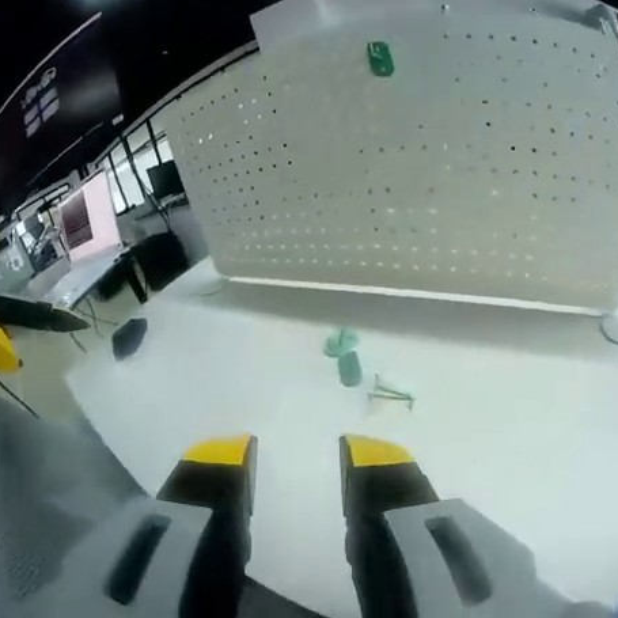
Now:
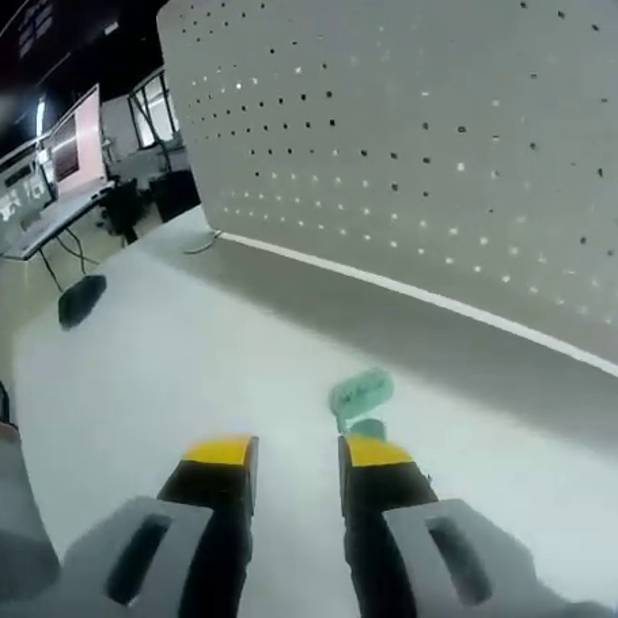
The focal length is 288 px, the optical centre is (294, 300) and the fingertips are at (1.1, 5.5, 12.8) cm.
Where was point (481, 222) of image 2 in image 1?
[433, 233]
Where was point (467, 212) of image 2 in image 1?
[423, 226]
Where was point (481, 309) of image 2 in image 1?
[443, 292]
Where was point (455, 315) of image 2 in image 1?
[426, 299]
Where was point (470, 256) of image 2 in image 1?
[428, 259]
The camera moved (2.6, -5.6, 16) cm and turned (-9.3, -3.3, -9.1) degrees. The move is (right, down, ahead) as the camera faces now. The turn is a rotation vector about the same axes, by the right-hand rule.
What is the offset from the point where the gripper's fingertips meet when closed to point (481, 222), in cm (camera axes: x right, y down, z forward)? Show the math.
Same point in image 1: (433, 233)
Lens distortion: too large to triangulate
Estimated depth: about 17.3 cm
Right of the camera: about 13.7 cm
Down from the camera: about -5.8 cm
From the fingertips = (right, down, depth) - fingertips = (13.7, -5.8, 17.3) - (1.1, 5.5, 12.8) = (12.6, -11.3, 4.5) cm
Would the fingertips close on that exact spot? no
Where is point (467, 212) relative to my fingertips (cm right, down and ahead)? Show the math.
Same point in image 1: (423, 226)
Lens distortion: too large to triangulate
Estimated depth: about 17.6 cm
Right of the camera: about 12.7 cm
Down from the camera: about -6.5 cm
From the fingertips = (right, down, depth) - fingertips = (12.7, -6.5, 17.6) - (1.1, 5.5, 12.8) = (11.6, -12.0, 4.8) cm
Would the fingertips close on that exact spot? no
